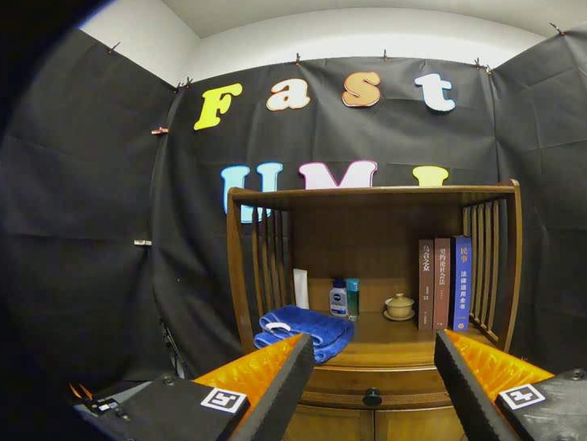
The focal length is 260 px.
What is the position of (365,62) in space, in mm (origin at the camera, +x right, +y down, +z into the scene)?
(305, -986, 1143)

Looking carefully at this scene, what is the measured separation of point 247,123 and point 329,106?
43.4cm

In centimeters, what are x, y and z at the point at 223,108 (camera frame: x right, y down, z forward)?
(-44.7, -71.6, 134.6)

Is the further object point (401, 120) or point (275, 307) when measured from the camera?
point (401, 120)

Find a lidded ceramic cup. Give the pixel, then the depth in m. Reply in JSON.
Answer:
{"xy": [399, 305], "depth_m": 0.634}

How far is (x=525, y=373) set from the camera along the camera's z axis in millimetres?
57

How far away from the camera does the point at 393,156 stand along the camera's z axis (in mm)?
1084

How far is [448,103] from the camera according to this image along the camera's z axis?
3.296 ft

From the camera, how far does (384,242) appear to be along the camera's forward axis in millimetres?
748

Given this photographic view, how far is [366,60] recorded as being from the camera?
1.142 meters

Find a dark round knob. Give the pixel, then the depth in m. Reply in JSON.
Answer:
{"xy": [372, 397], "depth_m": 0.396}

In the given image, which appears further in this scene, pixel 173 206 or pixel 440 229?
pixel 173 206

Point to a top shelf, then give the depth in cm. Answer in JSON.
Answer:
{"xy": [375, 193], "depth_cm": 45.3}

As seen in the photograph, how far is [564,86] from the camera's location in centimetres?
48.6

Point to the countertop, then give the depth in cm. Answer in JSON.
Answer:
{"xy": [383, 344], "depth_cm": 51.3}

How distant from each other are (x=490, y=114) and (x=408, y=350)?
1289mm

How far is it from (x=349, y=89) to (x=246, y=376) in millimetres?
1374

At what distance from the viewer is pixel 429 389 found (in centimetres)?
37.3

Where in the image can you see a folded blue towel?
(305,329)

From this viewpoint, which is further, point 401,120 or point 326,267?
point 401,120

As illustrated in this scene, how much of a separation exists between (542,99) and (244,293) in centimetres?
139.7

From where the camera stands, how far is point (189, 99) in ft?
4.665
